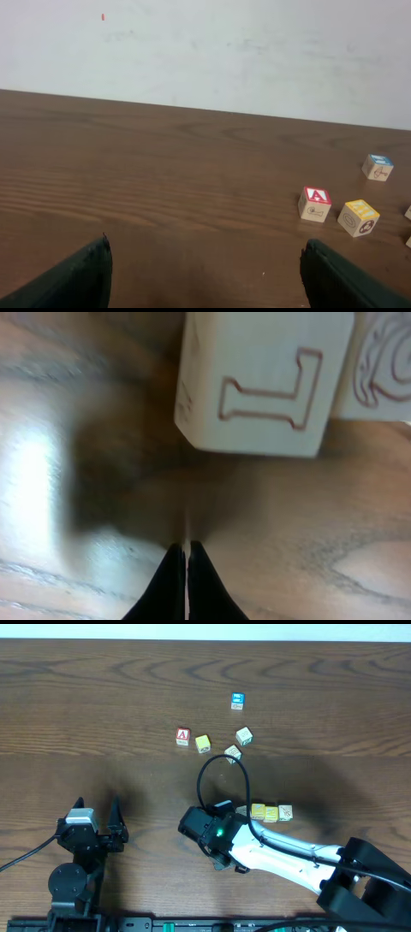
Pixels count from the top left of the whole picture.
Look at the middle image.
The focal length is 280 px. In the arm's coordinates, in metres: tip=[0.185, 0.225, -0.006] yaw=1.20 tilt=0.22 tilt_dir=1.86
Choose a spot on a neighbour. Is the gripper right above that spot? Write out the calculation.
Neighbour: at (402, 363)
Where the gripper would land: (177, 553)
Error right in the image ≈ 0.043 m
Error up in the image ≈ 0.065 m
Image right, in the arm's axes = (cos(yaw), sin(yaw)) = (cos(1.20), sin(1.20)) = (0.362, 0.932)
Image up, in the arm's axes = (-sin(yaw), cos(yaw)) = (-0.932, 0.362)
Move = error right * image right + error up * image up = 0.043 * (0.362, 0.932) + 0.065 * (-0.932, 0.362) = (-0.045, 0.064) m
Target = tip + move = (0.185, 0.225) + (-0.045, 0.064) = (0.140, 0.289) m
Length of the move = sqrt((-0.045)^2 + 0.064^2) = 0.078 m
Lined up (within 0.02 m)? 0.078 >= 0.02, so no
